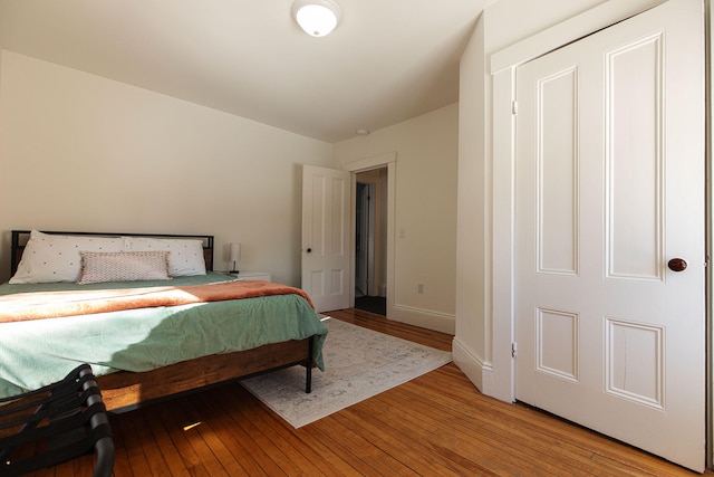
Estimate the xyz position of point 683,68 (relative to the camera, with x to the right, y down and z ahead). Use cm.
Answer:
(150, -78, 140)

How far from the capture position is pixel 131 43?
243 cm

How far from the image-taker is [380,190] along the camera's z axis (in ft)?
19.4

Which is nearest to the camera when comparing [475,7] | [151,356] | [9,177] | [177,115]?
[151,356]

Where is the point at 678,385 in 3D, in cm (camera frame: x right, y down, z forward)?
(146, 67, 139)

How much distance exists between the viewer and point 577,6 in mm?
1720

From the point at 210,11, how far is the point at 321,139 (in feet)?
8.81

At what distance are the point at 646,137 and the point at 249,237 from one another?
12.5ft

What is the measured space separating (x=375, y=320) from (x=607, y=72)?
128 inches

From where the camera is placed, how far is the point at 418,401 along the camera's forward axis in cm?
195

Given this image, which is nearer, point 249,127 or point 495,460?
point 495,460

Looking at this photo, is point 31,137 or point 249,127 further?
point 249,127

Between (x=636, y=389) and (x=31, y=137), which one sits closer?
(x=636, y=389)

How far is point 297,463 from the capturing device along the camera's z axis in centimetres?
138

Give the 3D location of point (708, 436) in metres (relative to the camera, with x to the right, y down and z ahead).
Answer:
(1.55, 0.87, 1.35)

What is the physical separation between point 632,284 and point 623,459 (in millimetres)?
818

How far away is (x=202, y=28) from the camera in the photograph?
7.40ft

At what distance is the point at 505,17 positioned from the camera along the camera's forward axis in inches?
79.1

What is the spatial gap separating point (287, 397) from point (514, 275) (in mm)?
1649

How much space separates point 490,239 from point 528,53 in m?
1.17

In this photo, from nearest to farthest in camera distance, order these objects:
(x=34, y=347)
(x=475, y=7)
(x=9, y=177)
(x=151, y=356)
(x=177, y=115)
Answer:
(x=34, y=347), (x=151, y=356), (x=475, y=7), (x=9, y=177), (x=177, y=115)

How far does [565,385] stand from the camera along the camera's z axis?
1.73m

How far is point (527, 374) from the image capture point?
1.89 m
